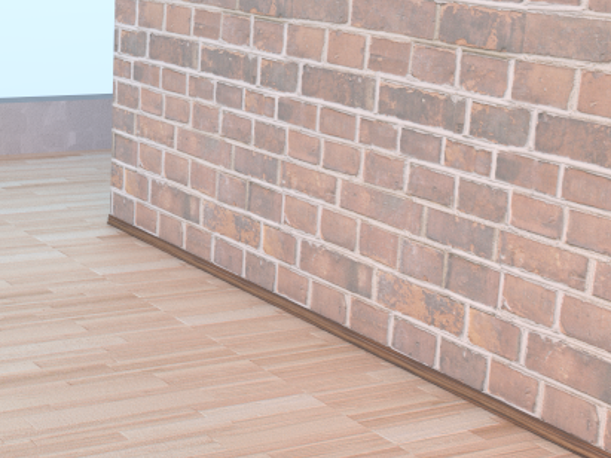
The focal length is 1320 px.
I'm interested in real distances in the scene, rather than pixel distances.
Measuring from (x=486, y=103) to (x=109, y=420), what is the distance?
65 centimetres

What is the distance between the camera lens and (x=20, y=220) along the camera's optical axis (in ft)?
8.99

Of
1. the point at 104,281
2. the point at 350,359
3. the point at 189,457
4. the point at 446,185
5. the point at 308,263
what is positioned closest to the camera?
the point at 189,457

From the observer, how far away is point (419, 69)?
1.89 meters

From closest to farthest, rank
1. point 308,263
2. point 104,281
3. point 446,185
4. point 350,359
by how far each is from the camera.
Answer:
point 446,185
point 350,359
point 308,263
point 104,281

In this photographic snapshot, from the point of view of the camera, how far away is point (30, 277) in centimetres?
233

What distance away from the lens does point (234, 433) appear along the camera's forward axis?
5.51ft

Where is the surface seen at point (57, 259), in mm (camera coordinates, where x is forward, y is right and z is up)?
(2457, -468, -57)

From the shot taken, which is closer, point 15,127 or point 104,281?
point 104,281

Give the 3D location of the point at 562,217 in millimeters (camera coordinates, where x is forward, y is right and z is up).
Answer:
(1691, 318, 13)

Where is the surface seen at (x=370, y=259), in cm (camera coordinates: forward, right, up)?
(202, 10, -5)

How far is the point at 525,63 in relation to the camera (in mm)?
1723

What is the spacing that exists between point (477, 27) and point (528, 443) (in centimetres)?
55

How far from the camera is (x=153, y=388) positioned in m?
1.82

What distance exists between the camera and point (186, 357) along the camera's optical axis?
1.96 metres

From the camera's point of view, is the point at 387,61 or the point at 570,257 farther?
the point at 387,61

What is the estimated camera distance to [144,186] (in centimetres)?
262

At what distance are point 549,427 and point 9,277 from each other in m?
1.04

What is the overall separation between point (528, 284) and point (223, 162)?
2.53 feet

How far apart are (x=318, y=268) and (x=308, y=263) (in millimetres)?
29

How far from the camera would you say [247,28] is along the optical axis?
2257 mm

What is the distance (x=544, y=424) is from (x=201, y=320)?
63 cm

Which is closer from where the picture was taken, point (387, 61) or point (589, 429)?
point (589, 429)
